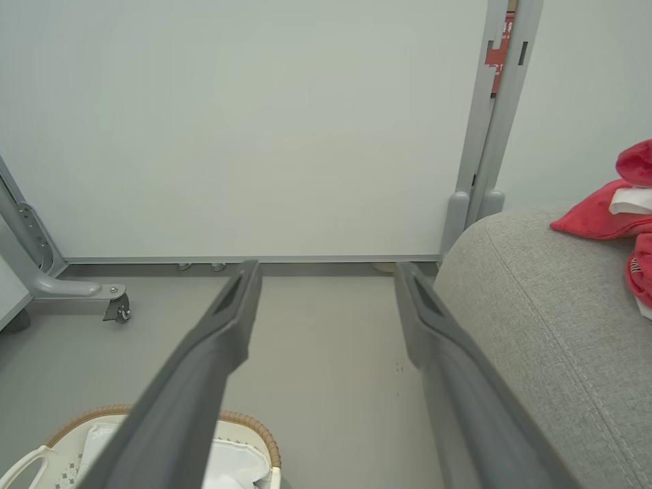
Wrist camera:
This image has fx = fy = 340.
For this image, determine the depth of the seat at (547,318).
28.4 cm.

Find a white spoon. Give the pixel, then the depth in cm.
Not visible.

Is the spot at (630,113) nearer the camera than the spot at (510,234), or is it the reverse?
The spot at (510,234).

